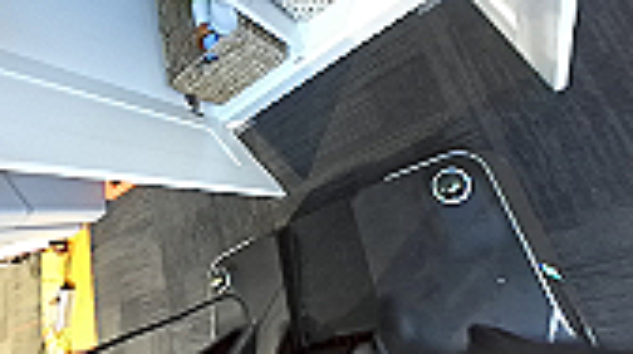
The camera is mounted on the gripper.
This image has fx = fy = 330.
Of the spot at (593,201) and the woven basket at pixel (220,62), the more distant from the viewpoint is the woven basket at pixel (220,62).
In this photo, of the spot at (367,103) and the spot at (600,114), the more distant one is the spot at (367,103).
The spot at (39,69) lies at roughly 70 cm from the camera.
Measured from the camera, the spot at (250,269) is 73 cm away.
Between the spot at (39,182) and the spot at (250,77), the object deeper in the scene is the spot at (39,182).
